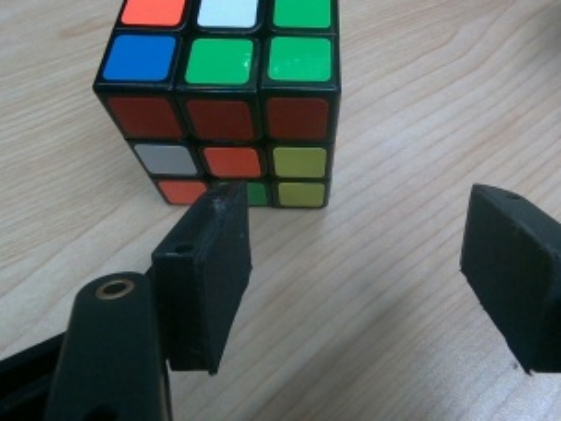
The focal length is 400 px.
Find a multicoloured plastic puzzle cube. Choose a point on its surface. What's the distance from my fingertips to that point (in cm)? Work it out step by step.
Where the fingertips would meet: at (355, 226), depth: about 11.4 cm
Multicoloured plastic puzzle cube: at (216, 85), depth: about 8.9 cm
Forward = object depth - fingertip depth = 8.9 - 11.4 = -2.5 cm
Right of the fingertips: about -3.3 cm
Down from the fingertips: about -3.3 cm
Distance = sqrt(forward^2 + right^2 + down^2) = sqrt((-2.5)^2 + (-3.3)^2 + (-3.3)^2) = 5.3 cm
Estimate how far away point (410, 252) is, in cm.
13.3
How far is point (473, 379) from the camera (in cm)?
11.6
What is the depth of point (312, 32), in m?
0.10
